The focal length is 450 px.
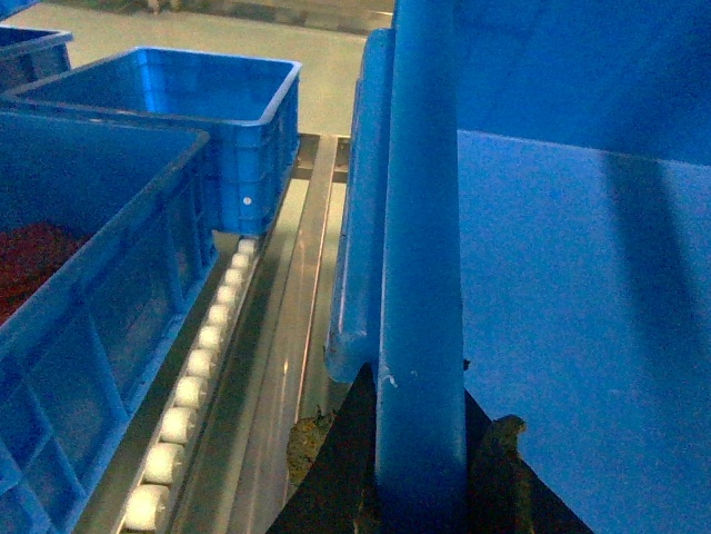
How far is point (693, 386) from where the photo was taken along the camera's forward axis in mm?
255

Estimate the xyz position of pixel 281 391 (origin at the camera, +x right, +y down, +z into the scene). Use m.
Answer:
(-0.075, 0.102, 0.404)

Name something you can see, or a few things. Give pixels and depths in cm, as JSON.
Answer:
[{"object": "blue crate", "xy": [94, 302], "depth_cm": 30.3}]

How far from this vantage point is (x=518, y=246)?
0.280 m

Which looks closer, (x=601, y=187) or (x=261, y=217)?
(x=601, y=187)

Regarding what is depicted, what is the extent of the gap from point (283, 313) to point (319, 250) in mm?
133

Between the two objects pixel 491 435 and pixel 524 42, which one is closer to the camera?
pixel 491 435

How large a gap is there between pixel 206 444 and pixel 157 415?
0.070 metres

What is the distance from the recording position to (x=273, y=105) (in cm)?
58.6

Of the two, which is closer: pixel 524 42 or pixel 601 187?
pixel 524 42

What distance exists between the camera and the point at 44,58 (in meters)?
0.817

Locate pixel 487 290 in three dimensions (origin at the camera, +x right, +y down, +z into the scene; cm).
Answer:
(7.3, 0.8, 26.7)

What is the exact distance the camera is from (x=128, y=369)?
37.0 cm

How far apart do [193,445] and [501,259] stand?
0.966ft

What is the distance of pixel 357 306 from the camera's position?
3.64 inches

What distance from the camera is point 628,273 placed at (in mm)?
280

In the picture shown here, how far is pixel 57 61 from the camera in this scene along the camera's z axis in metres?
0.848

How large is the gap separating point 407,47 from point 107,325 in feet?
1.001
